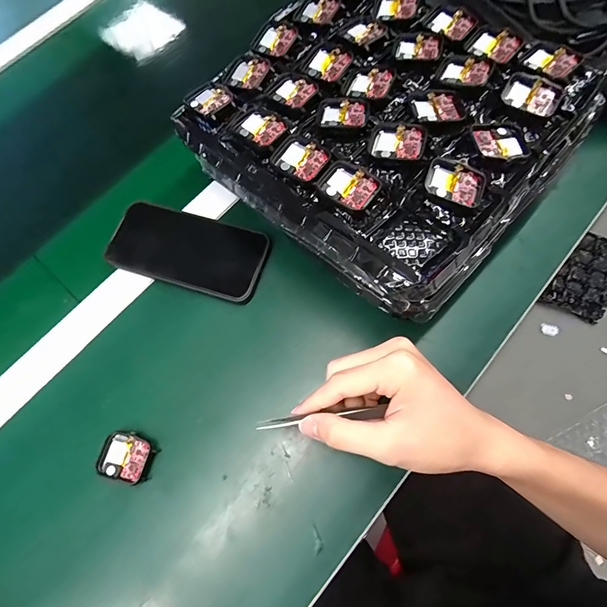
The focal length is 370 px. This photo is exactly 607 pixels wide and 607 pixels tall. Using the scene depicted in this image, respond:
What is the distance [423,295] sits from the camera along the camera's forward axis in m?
0.29

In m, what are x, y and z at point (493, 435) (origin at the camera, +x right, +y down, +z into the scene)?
(0.135, 0.094, 0.267)

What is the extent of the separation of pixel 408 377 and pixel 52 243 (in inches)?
16.49

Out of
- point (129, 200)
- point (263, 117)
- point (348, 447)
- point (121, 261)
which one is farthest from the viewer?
point (129, 200)

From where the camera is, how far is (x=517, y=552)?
1.362ft

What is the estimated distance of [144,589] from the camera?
297 millimetres

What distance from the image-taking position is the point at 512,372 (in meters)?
0.99

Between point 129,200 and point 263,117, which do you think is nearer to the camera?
point 263,117

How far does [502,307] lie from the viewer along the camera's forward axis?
0.35m

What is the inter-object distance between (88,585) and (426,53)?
20.88 inches

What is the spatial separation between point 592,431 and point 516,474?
86.6 cm

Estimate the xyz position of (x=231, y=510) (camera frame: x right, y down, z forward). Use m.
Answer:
(-0.058, 0.168, 0.304)

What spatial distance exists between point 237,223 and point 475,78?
24.9 cm

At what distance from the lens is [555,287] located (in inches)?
40.93

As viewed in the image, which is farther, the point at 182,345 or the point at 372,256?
the point at 182,345

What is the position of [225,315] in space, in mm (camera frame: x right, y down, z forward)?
(-74, 11, 356)

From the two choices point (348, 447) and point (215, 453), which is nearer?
point (348, 447)

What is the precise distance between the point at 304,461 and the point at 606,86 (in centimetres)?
43.6

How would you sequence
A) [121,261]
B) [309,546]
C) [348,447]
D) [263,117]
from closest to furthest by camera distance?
1. [348,447]
2. [309,546]
3. [263,117]
4. [121,261]

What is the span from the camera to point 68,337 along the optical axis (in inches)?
14.64

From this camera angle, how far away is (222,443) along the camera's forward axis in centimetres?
32.3

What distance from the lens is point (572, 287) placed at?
1.03m

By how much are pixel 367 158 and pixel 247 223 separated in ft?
0.49
